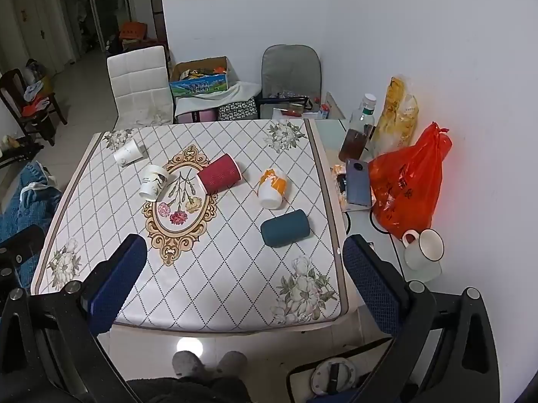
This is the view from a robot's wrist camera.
Q1. Treated as a south-up map, would the white cup at pixel 425,251 lie to the south of the red cup at pixel 222,173?
A1. no

Q2. If an outpainting tool extended the scene outward past the red cup at pixel 222,173, away from the white cup at pixel 425,251, which border would grow, left or right?
A2. left

Q3. A point further along the ray from the white cup at pixel 425,251 past the orange-and-white cup at pixel 272,183 lies on which side of the orange-and-white cup at pixel 272,183, right or left?
A3. left

Q4. Treating the image as a 2D array with row 0 at the bottom, is the white cup at pixel 425,251 in a higher-numbered row than the orange-and-white cup at pixel 272,183?
A4. no

